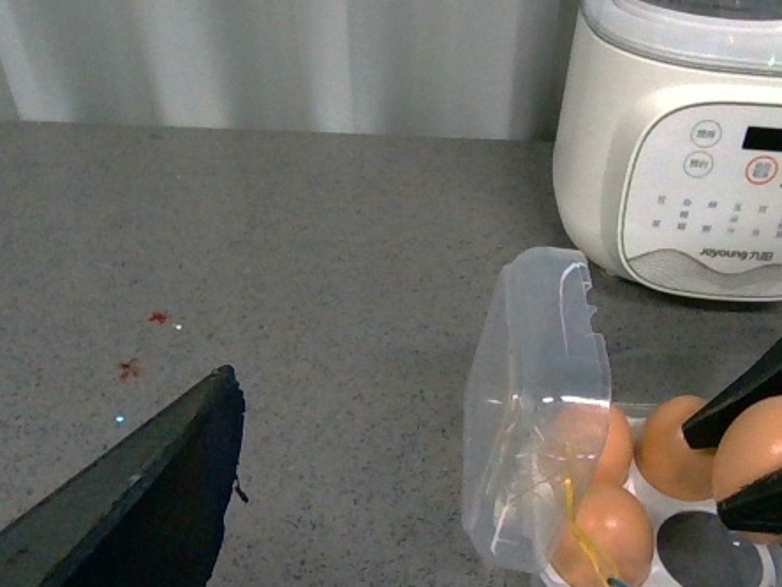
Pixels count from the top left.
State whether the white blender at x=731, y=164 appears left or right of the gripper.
right
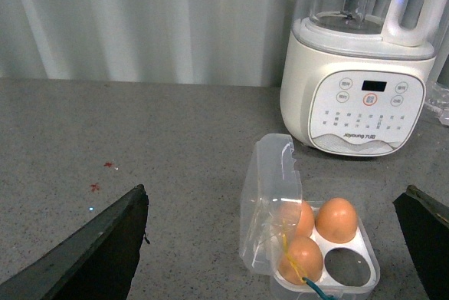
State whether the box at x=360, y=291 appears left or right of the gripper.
right
